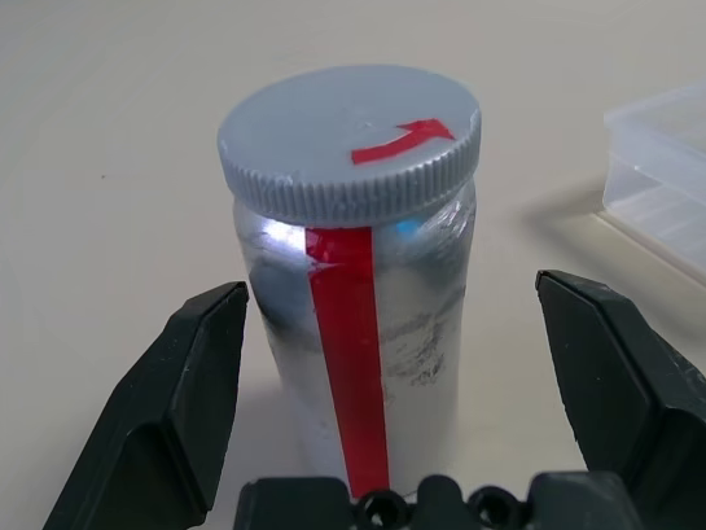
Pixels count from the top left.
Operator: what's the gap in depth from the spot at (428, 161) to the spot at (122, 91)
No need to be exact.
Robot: Approximately 33 cm.
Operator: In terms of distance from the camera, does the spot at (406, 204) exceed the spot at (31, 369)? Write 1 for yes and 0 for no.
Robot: 0
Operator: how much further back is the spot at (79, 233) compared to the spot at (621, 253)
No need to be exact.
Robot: Approximately 4 cm.
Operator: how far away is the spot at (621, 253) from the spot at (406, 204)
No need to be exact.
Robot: Approximately 19 cm.
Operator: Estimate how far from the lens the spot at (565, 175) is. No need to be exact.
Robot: Approximately 28 cm.
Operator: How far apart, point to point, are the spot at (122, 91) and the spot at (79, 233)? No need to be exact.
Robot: Approximately 20 cm.
